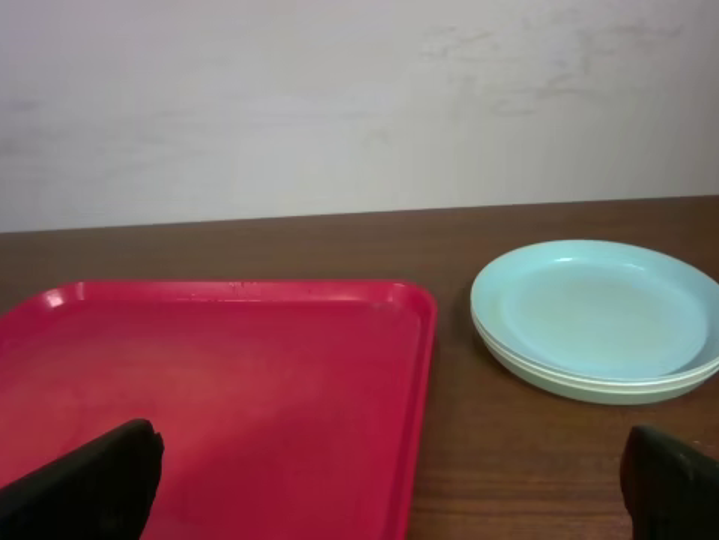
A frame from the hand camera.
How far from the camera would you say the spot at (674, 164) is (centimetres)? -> about 55.0cm
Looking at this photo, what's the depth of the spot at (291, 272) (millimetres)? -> about 520mm
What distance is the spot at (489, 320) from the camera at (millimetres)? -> about 372mm
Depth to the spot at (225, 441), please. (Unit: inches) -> about 12.8in
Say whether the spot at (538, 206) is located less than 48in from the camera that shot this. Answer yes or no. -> yes
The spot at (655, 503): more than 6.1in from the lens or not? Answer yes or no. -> no
